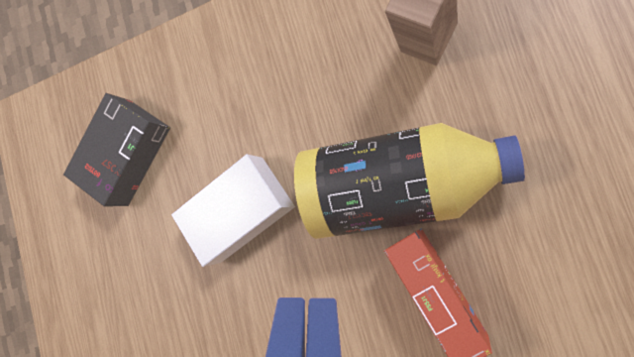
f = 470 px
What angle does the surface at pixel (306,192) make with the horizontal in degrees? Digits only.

1

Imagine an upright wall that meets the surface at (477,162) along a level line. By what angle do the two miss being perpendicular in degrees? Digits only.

34

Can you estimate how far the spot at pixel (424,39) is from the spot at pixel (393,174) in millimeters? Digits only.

88

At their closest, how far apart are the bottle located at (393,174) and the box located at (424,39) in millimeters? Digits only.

48

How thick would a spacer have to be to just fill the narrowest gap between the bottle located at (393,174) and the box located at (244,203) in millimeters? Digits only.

24

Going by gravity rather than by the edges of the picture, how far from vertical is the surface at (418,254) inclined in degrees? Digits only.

90

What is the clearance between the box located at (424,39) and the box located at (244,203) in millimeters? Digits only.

138

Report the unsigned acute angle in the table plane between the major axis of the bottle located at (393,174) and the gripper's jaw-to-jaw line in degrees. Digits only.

10

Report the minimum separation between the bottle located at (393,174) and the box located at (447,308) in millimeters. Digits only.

4

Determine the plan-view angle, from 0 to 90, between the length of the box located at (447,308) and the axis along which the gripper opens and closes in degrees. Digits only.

58

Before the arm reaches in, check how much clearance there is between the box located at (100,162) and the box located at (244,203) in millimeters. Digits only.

59

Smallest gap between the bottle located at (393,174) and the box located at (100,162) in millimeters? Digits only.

137

